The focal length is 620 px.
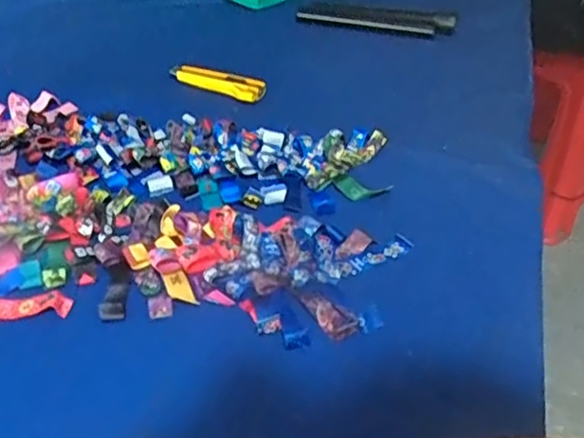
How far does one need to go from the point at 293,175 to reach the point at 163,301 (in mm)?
204

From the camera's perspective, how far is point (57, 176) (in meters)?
0.658

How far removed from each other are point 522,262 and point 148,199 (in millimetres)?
380

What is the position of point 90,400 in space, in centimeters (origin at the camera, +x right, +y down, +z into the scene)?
(-15.8, 14.3, 48.6)

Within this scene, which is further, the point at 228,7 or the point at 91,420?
the point at 228,7

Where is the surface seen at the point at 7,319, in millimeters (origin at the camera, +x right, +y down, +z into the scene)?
(-242, 86, 527)

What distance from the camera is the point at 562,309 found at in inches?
59.58

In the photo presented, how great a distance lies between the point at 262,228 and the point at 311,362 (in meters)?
0.156

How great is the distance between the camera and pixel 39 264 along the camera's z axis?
0.564m

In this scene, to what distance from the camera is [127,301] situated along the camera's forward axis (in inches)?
21.17

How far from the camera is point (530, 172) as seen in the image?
66.0 cm

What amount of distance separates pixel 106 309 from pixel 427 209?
1.065 feet

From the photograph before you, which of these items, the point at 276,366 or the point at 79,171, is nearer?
the point at 276,366

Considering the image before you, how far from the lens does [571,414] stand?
1246mm

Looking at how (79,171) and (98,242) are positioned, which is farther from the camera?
(79,171)

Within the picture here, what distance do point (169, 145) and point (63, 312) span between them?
250 millimetres

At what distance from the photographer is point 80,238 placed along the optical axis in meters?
0.592

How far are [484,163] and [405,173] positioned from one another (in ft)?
0.296

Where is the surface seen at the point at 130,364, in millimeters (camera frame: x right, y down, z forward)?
(-132, 119, 506)

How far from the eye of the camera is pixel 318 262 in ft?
1.857

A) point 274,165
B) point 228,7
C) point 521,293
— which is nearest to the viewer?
point 521,293

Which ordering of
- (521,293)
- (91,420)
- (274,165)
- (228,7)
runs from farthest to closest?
(228,7) > (274,165) > (521,293) > (91,420)

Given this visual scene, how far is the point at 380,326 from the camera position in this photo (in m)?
0.515
